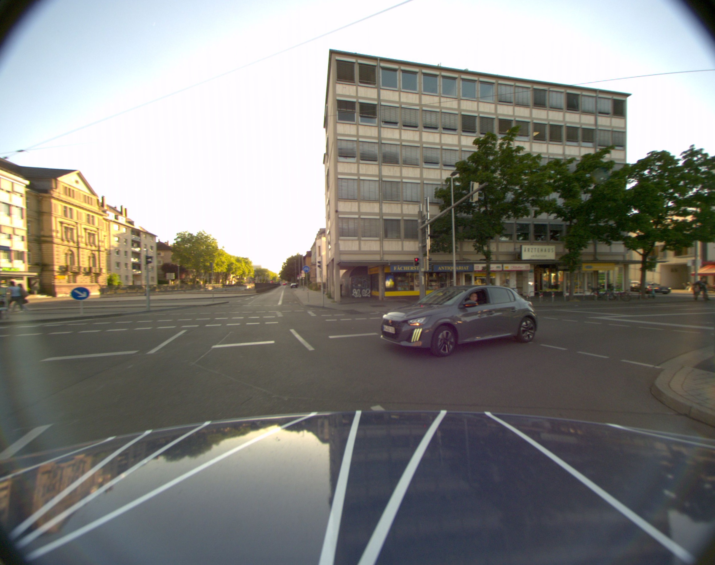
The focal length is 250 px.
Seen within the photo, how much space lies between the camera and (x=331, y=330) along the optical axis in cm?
905

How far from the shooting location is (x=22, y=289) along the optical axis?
13.3 meters

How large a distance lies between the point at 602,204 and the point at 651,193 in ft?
9.56

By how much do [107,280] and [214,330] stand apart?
199 feet

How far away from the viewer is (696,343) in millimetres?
6576

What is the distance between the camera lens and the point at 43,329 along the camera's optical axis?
9385mm

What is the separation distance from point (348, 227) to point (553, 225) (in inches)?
758

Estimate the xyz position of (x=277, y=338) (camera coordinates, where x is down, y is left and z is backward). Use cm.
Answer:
(164, 248, -770)

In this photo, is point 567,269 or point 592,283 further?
point 592,283

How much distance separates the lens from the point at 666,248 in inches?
805

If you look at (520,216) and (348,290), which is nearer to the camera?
(520,216)

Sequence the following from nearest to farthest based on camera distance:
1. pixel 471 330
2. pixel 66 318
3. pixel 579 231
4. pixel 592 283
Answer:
1. pixel 471 330
2. pixel 66 318
3. pixel 579 231
4. pixel 592 283

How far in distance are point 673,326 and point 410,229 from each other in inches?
597

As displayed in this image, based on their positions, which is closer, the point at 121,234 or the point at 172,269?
the point at 121,234

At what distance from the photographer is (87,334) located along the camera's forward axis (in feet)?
27.6

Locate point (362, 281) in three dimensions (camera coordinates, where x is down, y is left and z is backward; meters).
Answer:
(-0.38, -0.32, -23.43)

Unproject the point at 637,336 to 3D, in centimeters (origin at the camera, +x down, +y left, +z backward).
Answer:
(152, -834, -752)

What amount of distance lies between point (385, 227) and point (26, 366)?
19.0m

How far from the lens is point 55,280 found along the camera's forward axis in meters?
39.1

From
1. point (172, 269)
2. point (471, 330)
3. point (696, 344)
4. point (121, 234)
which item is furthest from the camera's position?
point (172, 269)

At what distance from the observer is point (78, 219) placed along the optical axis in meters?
43.5

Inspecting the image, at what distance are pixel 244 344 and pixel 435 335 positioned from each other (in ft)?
17.0

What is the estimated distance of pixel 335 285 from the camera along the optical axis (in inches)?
776
